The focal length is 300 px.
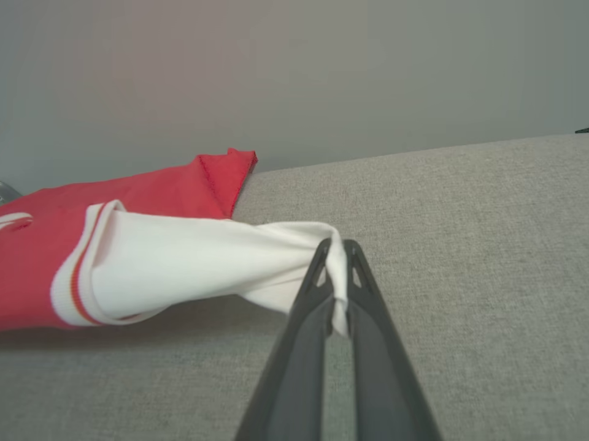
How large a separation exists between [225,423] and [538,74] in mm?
496

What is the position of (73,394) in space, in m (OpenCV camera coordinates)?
(-0.125, 0.099, 0.179)

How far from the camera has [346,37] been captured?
0.35m

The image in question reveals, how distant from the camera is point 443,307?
0.16m

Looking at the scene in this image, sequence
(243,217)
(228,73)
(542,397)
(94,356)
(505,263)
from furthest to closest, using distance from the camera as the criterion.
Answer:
(228,73) > (243,217) > (94,356) > (505,263) > (542,397)

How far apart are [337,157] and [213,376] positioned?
40.4 centimetres

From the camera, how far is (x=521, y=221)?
177mm

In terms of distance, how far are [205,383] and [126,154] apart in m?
0.51

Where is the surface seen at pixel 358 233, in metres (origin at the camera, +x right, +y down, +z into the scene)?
(0.044, 0.009, 0.203)

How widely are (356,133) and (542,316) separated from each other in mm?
372

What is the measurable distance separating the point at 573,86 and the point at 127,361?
22.24 inches

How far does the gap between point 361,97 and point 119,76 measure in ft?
1.11

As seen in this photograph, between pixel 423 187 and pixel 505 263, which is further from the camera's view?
pixel 423 187

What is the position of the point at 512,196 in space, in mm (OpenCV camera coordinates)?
(151, -16, 192)

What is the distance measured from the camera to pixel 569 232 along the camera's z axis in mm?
165

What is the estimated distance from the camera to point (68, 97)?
0.48m

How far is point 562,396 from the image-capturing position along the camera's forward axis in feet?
0.39

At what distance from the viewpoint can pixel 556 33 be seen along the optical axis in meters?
0.31

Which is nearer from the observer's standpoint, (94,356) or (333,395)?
(333,395)

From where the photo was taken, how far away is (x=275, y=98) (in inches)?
17.04

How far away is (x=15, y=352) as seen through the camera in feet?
0.69

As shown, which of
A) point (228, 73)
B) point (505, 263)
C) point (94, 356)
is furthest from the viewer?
point (228, 73)

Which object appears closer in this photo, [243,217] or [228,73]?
[243,217]
